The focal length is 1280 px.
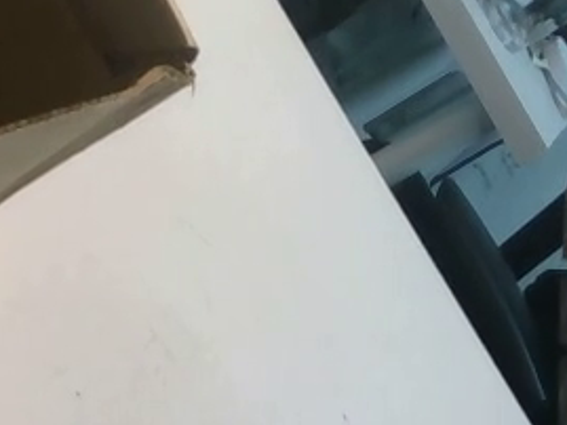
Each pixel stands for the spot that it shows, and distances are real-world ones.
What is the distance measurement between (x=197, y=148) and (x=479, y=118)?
2.241ft

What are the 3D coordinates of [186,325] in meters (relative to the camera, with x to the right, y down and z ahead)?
(-0.038, 0.045, 0.502)

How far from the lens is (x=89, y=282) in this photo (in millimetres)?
462

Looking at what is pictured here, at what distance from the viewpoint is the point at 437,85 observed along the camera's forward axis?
2.24 meters

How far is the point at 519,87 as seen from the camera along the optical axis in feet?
3.87

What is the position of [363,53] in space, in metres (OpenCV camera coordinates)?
(0.136, -0.271, 2.216)

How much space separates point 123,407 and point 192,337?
0.07m

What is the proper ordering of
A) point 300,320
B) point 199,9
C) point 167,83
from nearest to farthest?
point 167,83, point 300,320, point 199,9

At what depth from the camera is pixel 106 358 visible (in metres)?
0.45

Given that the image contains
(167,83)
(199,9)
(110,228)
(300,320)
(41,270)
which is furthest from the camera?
(199,9)

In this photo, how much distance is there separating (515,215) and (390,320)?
5.747 feet

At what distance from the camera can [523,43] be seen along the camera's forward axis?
4.091 ft

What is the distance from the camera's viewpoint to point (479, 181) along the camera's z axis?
237.0cm

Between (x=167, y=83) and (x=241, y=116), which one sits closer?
(x=167, y=83)

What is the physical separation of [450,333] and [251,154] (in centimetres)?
17.7

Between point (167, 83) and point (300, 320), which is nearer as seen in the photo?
point (167, 83)

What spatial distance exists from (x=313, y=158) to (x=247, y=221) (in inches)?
4.32

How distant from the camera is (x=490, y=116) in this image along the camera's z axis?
47.58 inches

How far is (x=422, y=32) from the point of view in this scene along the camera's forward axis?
2155 millimetres

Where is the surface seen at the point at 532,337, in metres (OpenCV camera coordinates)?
(0.231, 0.117, 1.198)

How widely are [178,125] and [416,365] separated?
189 millimetres

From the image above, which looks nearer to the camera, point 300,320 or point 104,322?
point 104,322

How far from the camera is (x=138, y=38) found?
323mm
